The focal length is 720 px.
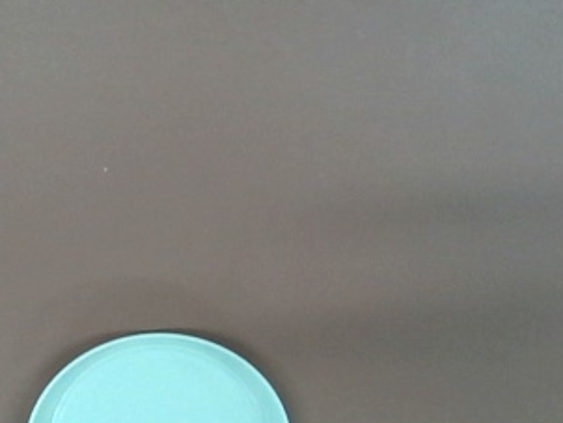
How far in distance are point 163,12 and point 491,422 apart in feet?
1.290

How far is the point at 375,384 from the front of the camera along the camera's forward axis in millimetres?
557

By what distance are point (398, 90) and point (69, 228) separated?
9.59 inches

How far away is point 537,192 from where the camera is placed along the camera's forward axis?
1.801 feet

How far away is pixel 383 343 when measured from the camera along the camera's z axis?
551 millimetres

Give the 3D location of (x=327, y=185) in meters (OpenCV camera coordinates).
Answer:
(0.030, -0.017, 0.520)

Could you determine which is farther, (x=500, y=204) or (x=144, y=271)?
(x=500, y=204)

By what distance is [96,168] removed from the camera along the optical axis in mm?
487

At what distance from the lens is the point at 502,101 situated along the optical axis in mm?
531

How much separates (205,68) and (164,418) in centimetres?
25.6

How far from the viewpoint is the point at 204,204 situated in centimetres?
50.6

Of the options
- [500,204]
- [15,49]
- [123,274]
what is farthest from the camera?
[500,204]

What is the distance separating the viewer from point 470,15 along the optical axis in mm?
515

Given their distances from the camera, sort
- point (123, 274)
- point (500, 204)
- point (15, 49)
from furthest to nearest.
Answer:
1. point (500, 204)
2. point (123, 274)
3. point (15, 49)

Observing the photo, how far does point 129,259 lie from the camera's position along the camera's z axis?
50.4 cm

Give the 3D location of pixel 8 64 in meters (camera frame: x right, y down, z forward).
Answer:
(-0.180, -0.098, 0.463)

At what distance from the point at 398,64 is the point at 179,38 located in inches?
5.81

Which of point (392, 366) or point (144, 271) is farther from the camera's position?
point (392, 366)

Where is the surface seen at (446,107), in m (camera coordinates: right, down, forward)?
(0.110, -0.070, 0.524)

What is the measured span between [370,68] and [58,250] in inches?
9.72

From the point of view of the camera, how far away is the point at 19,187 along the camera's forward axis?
0.479 metres

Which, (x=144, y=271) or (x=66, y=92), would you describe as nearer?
(x=66, y=92)

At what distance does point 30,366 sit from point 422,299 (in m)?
0.293
